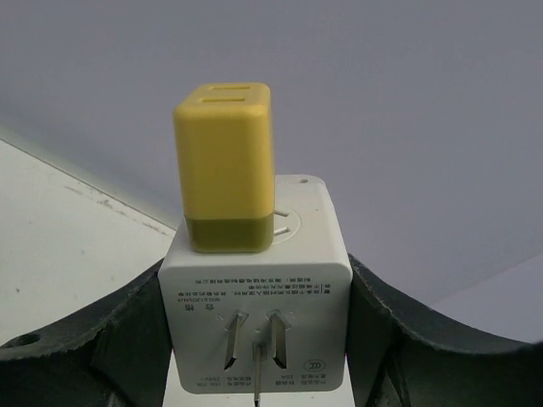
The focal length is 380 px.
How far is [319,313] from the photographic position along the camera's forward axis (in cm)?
11.6

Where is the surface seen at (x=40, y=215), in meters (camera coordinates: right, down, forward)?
(-0.257, 0.013, 0.422)

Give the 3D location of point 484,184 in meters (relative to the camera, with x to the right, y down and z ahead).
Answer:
(0.350, -0.031, 0.603)

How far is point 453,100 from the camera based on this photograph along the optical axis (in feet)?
1.60

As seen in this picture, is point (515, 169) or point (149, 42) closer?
point (149, 42)

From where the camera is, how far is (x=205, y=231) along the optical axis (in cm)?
10.9

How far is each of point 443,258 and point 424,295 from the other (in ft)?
0.45

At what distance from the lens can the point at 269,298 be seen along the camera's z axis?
0.375ft

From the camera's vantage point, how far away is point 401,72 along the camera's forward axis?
1.488 ft

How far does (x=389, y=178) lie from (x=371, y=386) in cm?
51.0

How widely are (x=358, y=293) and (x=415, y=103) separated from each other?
44.0cm

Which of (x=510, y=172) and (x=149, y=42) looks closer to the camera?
(x=149, y=42)

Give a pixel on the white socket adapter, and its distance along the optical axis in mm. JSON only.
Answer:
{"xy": [256, 294], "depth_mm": 114}

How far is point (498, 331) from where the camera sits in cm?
76.1

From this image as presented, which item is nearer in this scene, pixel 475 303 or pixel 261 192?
pixel 261 192

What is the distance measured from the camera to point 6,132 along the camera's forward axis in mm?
454

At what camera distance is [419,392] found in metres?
0.07

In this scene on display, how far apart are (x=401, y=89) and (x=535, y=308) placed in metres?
0.57
